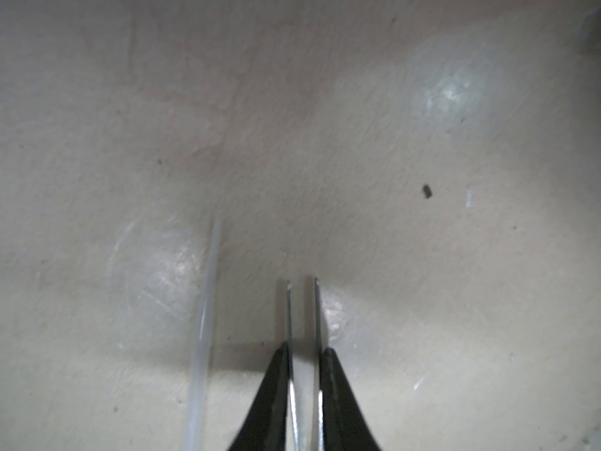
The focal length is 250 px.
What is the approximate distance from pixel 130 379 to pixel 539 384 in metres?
0.181

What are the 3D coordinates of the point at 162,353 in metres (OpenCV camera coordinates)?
(-0.048, 0.042, 0.091)

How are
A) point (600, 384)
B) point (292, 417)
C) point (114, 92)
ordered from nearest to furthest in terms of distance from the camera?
point (114, 92) < point (292, 417) < point (600, 384)

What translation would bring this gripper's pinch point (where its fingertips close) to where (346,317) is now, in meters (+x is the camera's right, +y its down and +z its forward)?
(0.016, -0.016, 0.000)

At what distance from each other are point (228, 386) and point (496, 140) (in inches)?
4.98

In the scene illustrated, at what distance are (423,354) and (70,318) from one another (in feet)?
0.426

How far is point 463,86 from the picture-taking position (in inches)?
2.93

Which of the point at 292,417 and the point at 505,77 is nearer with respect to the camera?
the point at 505,77

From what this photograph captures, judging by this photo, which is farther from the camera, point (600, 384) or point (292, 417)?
point (600, 384)

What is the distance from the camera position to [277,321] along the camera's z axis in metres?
0.093

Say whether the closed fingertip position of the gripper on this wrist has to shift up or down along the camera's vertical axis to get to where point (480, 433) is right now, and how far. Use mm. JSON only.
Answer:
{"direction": "down", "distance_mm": 50}

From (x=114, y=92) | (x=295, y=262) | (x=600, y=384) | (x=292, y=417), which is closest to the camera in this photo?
(x=114, y=92)

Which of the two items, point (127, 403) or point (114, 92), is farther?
point (127, 403)

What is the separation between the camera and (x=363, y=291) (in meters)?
0.093

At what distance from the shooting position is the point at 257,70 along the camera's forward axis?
0.067m

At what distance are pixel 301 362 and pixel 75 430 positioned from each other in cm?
8.6

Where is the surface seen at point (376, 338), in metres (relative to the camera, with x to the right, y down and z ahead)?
(0.030, 0.042, 0.101)

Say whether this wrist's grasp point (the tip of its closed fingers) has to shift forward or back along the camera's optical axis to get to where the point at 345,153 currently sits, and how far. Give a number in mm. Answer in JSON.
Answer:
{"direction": "back", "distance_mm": 19}

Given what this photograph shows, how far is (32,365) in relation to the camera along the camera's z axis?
8.7 cm

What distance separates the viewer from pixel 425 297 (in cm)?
9.8

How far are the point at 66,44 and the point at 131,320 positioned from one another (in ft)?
0.245

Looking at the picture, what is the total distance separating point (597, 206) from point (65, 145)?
0.179 metres

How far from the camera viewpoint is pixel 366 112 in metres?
0.074

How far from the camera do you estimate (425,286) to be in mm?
96

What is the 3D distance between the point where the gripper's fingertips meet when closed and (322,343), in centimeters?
1.0

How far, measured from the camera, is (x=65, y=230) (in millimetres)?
74

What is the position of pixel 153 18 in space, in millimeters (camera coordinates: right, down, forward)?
(-36, -47, 61)
